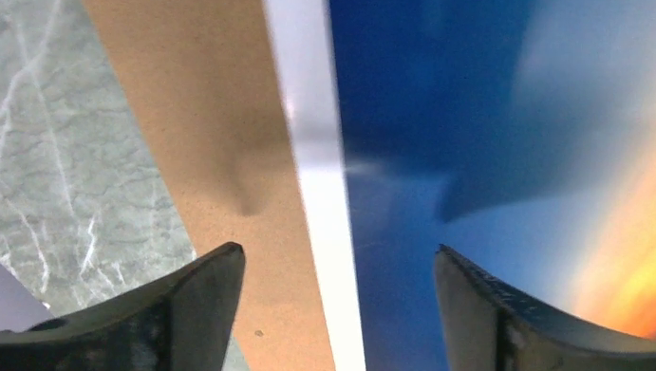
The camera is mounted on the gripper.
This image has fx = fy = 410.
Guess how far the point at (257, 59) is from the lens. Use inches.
5.1 in

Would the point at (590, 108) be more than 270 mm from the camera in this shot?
no

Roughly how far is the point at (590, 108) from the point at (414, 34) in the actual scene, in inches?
2.5 in

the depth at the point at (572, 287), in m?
0.177 m

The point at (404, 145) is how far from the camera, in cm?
14.2 cm

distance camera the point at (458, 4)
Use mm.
113 mm

